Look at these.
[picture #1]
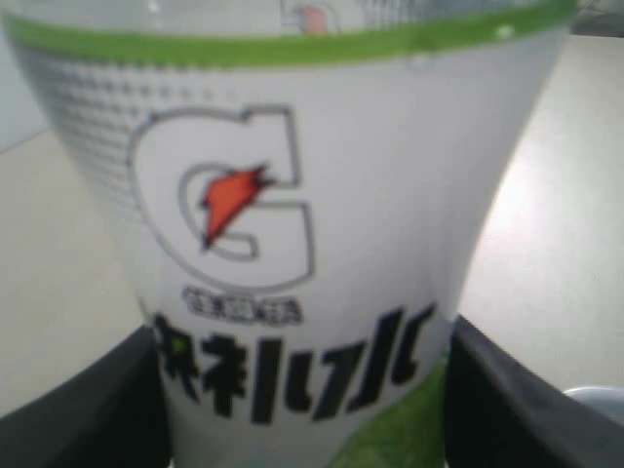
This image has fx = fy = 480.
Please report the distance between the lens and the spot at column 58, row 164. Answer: 0.314 m.
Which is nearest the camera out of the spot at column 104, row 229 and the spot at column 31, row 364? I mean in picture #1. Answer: The spot at column 31, row 364.
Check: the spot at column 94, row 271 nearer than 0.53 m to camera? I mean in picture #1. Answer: Yes.
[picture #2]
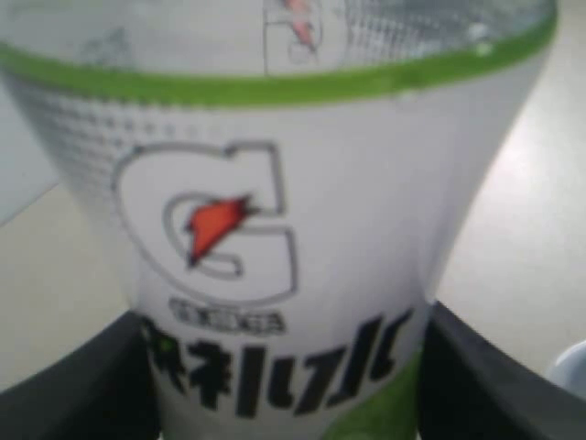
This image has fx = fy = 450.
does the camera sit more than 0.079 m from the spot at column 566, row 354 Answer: Yes.
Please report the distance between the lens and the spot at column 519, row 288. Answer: 0.186 m.
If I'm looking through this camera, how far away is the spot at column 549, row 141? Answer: 0.271 m.
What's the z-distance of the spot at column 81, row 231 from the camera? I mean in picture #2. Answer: 0.295 m.
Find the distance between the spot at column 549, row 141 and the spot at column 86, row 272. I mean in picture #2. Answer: 0.280 m.
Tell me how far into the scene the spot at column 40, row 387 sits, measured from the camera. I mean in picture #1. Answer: 0.173 m.
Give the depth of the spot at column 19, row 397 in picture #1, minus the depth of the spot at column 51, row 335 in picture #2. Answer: -0.050 m.
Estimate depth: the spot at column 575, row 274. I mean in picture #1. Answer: 0.217 m.
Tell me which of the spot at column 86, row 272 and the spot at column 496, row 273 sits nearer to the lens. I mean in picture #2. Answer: The spot at column 496, row 273.
